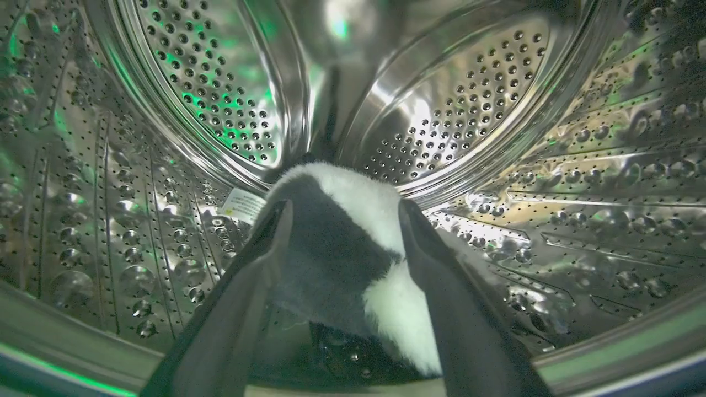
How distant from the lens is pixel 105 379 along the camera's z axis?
0.11 meters

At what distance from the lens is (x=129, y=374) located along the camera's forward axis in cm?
11.5

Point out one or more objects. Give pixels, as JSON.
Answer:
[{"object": "white tag", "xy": [242, 205]}, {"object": "black-and-white panda plush toy", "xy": [353, 243]}]

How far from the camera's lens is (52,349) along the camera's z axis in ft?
0.34
